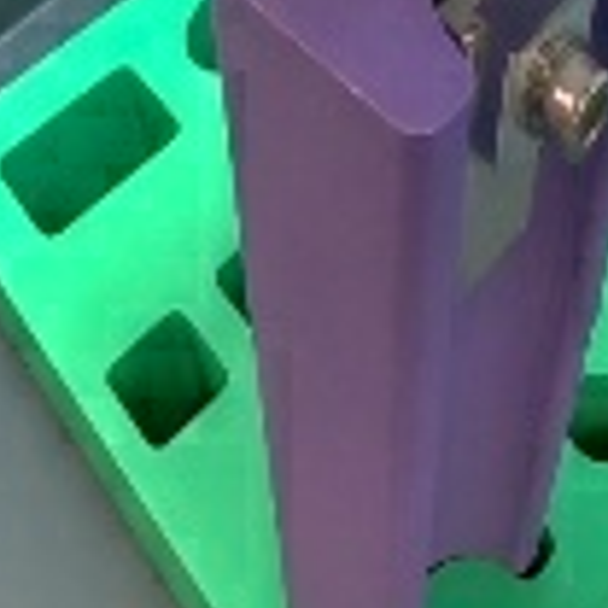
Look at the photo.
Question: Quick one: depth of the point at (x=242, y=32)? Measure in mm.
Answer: 113 mm

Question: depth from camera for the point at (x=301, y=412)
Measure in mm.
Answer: 152 mm

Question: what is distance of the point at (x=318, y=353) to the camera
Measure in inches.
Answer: 5.4 in

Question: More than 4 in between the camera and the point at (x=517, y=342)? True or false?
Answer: true

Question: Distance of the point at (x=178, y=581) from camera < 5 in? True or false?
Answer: false

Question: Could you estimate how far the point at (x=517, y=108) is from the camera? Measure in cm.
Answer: 11.8 cm

